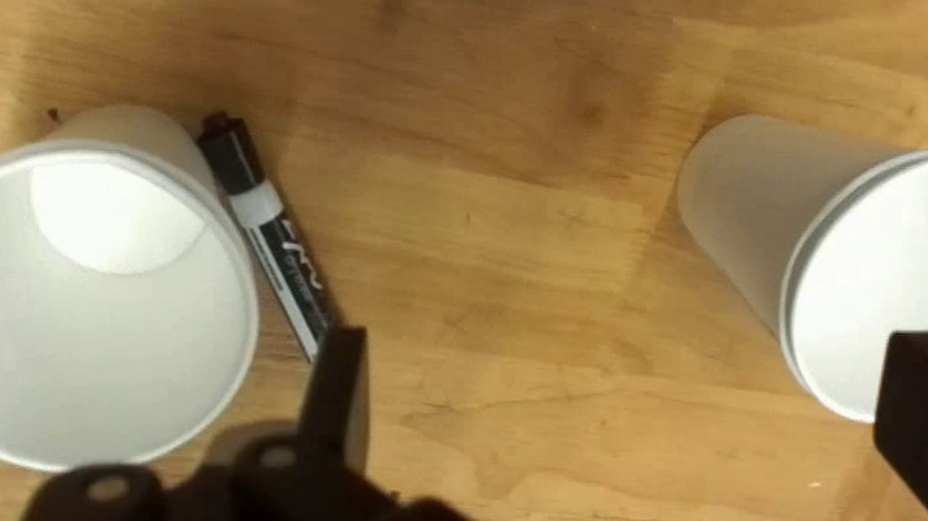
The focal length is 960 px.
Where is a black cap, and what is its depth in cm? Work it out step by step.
Location: (226, 143)
Edges: (212, 115), (246, 190)
Apparent size = √((246 - 212)² + (190 - 115)²) = 82 px
Actual size ≈ 2.9 cm
Depth = focal length · actual size / apparent size = 960 · 2.9 / 82 = 34.0 cm
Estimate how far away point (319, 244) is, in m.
0.373
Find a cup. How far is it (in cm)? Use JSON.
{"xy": [69, 280], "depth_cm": 33.0}
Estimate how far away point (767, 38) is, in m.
0.382
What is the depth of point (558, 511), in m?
0.444
